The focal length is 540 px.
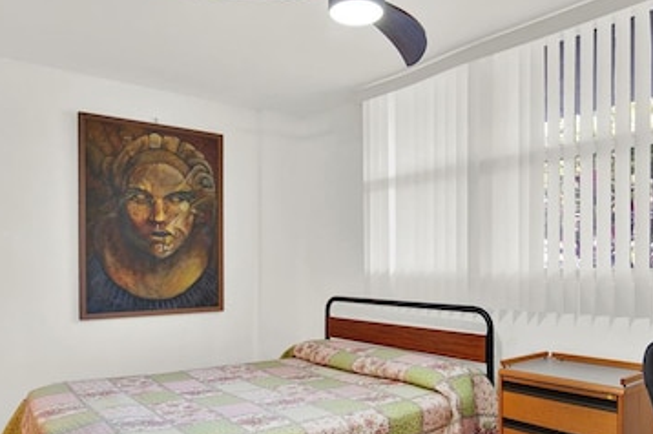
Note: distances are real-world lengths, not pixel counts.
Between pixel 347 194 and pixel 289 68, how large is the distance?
1043 millimetres

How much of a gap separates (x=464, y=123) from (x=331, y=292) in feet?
5.40

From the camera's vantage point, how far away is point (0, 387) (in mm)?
3090

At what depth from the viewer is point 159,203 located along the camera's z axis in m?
3.75

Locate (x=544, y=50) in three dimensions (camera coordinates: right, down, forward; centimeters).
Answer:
(110, -83, 285)

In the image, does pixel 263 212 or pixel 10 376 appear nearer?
pixel 10 376

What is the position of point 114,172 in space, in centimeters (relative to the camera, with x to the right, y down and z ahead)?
(-139, -28, 359)

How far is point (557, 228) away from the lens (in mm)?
2717

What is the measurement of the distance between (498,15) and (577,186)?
36.7 inches

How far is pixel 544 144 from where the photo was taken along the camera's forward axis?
280 centimetres

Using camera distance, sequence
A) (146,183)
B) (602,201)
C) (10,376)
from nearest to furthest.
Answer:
(602,201), (10,376), (146,183)

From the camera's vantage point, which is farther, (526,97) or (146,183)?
(146,183)

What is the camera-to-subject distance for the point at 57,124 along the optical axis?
3443 millimetres

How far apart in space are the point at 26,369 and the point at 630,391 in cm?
322

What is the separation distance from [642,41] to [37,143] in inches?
129

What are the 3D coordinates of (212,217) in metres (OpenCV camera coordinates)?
(-0.84, 0.02, 4.00)

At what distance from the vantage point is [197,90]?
12.8ft

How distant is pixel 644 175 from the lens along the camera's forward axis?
2.40 meters

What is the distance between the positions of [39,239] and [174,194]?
91 centimetres

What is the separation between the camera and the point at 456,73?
330cm

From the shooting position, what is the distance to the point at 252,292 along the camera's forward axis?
4.21 m

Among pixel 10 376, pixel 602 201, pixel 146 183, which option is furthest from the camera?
pixel 146 183
